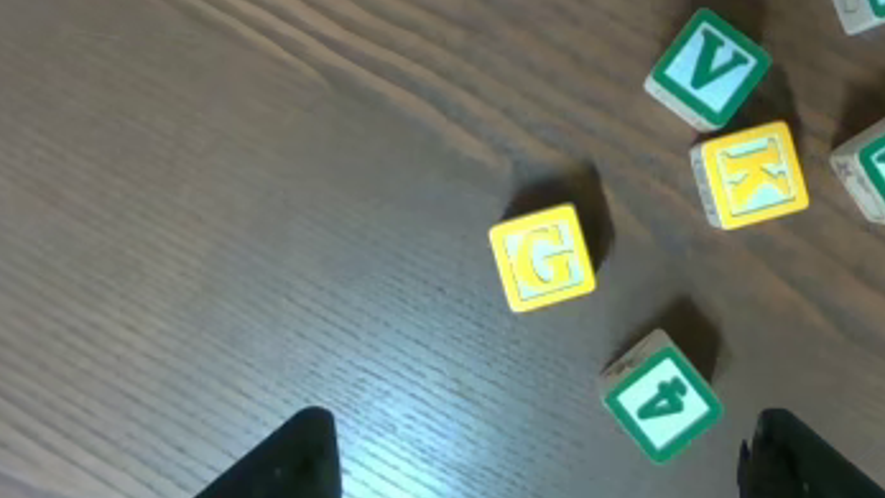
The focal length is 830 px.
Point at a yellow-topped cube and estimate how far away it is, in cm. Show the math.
Position in the image: (541, 254)
Edges: (530, 216), (555, 302)
Apparent size = sqrt((555 - 530)^2 + (302 - 216)^2) = 90 px
Actual size ≈ 3.0 cm
Distance from the camera = focal length * actual size / apparent size = 830 * 3.0 / 90 = 27.7 cm
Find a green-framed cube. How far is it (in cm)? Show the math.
Position in the image: (712, 65)
Edges: (676, 114), (739, 30)
Apparent size = sqrt((739 - 676)^2 + (114 - 30)^2) = 105 px
Actual size ≈ 3.5 cm
Distance from the camera = focal length * actual size / apparent size = 830 * 3.5 / 105 = 27.7 cm
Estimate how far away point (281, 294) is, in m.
0.313
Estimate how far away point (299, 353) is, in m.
0.312
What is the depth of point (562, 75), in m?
0.309
